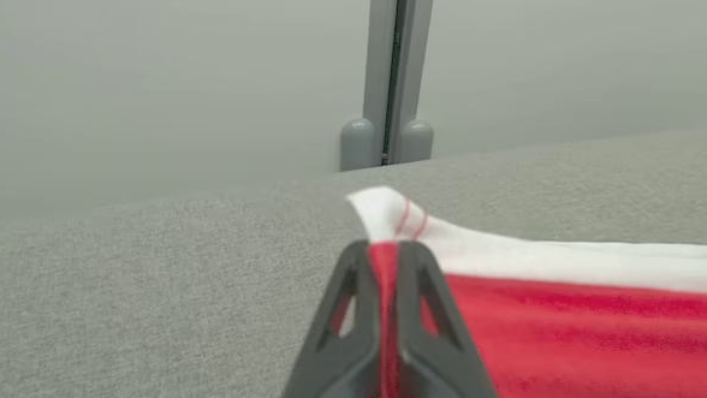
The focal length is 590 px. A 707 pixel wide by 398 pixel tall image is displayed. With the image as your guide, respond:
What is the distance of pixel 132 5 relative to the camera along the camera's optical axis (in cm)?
55.6

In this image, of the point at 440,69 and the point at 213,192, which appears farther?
the point at 440,69

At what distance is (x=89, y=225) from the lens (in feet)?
1.034

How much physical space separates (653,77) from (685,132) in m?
0.366

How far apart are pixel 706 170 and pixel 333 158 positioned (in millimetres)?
425

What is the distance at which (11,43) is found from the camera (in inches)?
21.51

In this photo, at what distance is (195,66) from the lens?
604 mm

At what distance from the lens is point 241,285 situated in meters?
0.270

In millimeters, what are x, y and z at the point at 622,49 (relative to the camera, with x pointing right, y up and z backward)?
(339, 189, -719)

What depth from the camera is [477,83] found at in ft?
2.278

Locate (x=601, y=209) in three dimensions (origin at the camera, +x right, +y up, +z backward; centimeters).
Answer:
(14.3, -0.6, -32.7)

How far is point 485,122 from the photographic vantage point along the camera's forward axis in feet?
2.400

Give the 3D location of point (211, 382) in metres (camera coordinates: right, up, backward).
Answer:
(-0.053, -0.069, -0.222)

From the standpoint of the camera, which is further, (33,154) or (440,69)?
(440,69)

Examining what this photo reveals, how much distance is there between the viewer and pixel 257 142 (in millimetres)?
674

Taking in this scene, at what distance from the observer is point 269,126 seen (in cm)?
66.6

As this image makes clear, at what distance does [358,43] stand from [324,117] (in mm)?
93

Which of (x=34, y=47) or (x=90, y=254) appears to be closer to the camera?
(x=90, y=254)

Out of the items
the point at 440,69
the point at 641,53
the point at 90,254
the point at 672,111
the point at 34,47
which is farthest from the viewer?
the point at 672,111

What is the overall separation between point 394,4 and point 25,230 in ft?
1.459

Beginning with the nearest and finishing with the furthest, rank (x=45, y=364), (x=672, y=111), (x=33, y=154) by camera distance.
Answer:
1. (x=45, y=364)
2. (x=33, y=154)
3. (x=672, y=111)

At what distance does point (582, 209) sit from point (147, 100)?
454 millimetres

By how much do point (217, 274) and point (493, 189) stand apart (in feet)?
0.548
